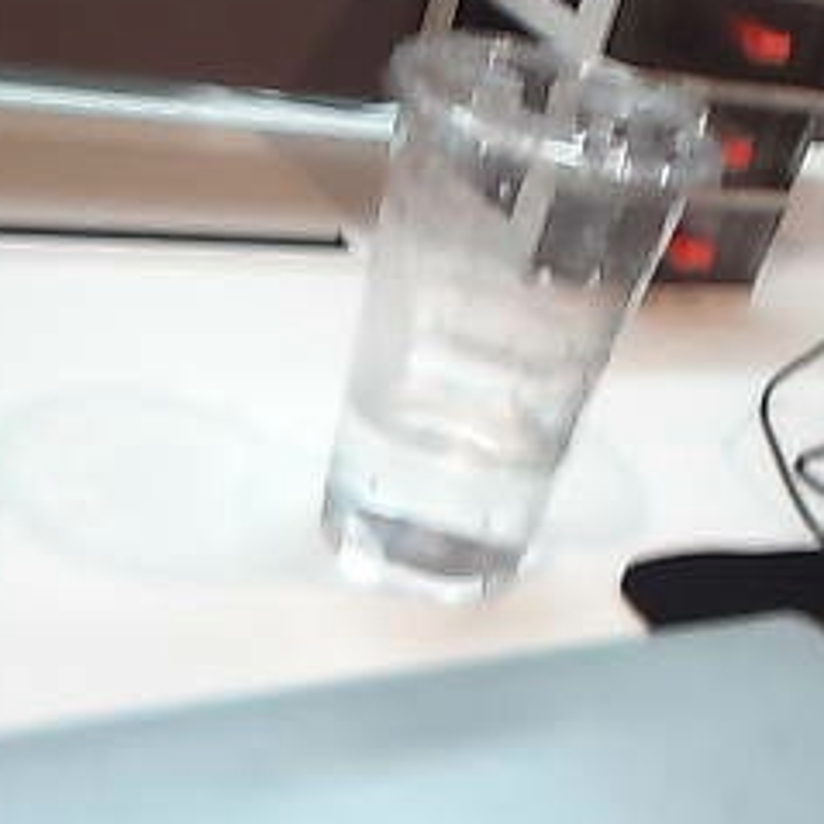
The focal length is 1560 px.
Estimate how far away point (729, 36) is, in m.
0.660
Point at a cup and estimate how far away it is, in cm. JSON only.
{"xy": [546, 167], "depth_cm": 38.9}
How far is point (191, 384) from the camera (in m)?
0.529
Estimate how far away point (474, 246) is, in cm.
40.5
